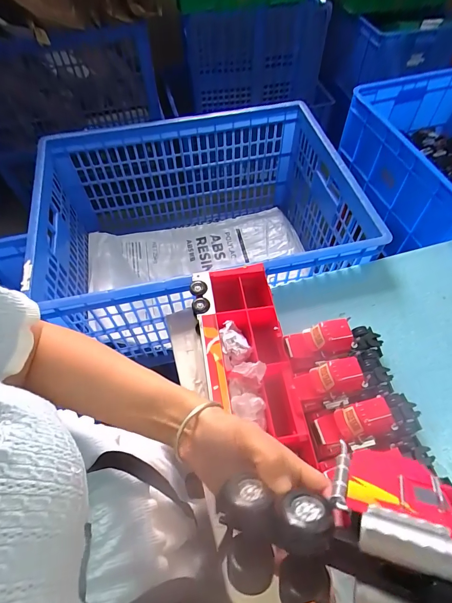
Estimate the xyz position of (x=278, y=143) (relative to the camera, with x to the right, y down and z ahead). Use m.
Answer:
(0.186, -0.562, 1.197)

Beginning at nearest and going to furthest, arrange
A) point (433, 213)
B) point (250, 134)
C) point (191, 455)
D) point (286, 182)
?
1. point (191, 455)
2. point (433, 213)
3. point (250, 134)
4. point (286, 182)

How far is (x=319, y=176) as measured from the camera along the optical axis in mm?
1080

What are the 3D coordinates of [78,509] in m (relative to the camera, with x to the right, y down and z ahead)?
(-0.095, 0.135, 0.217)

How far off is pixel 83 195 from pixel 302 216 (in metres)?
0.810

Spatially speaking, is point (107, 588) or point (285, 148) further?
point (285, 148)

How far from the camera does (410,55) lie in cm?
174.6

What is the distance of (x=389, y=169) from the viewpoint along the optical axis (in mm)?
1034

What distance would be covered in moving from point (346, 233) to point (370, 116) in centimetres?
43.1

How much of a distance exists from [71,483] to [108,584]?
0.161m

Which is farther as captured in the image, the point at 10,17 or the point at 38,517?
the point at 10,17

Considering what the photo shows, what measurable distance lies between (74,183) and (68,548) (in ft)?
3.909

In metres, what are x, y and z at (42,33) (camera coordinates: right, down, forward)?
(-0.683, -1.000, 1.251)

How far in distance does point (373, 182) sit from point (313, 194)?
20.7cm

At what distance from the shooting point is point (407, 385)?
658 millimetres

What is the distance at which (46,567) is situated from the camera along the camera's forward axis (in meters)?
0.185

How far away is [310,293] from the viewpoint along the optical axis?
0.793 meters

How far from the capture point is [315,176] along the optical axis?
3.619 ft

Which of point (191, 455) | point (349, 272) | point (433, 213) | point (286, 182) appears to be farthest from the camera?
point (286, 182)

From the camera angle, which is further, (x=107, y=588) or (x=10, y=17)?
(x=10, y=17)

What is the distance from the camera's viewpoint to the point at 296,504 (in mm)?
214

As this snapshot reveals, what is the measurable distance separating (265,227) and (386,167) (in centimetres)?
46.8

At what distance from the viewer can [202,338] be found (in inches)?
24.46
